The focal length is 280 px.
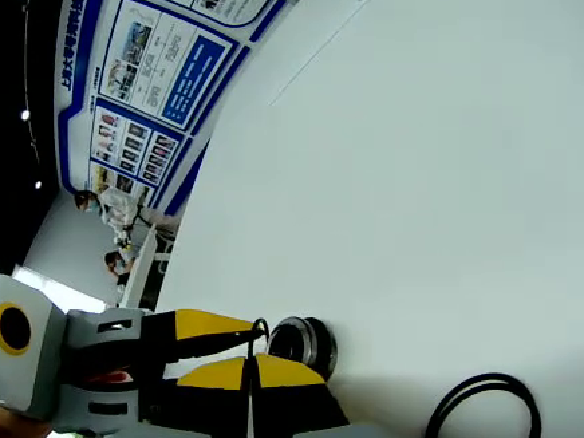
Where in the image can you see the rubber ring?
(253, 338)

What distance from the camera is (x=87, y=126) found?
2464mm

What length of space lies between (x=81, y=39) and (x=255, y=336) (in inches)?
112.26

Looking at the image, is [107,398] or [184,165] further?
[184,165]

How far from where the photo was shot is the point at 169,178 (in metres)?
3.216

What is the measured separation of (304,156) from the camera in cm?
26.4

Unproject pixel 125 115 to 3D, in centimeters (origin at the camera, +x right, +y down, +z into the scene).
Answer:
(-167.0, -108.2, 240.4)

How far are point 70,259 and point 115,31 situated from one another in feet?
10.563

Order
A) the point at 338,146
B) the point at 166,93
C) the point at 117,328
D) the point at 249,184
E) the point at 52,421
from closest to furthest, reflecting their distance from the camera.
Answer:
the point at 52,421 → the point at 117,328 → the point at 338,146 → the point at 249,184 → the point at 166,93

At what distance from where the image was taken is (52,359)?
9.4 cm

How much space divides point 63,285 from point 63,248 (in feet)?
1.881

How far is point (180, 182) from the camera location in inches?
129.24

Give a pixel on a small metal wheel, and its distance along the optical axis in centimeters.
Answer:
[299,340], 13.6 centimeters

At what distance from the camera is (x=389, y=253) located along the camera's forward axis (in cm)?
13.8

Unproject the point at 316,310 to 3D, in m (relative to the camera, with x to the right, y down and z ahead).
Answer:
(0.016, 0.054, 0.165)

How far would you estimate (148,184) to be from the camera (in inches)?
129.32

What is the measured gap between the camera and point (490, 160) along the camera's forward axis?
10.3 cm

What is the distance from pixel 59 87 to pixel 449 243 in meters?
3.373

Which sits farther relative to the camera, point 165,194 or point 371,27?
point 165,194
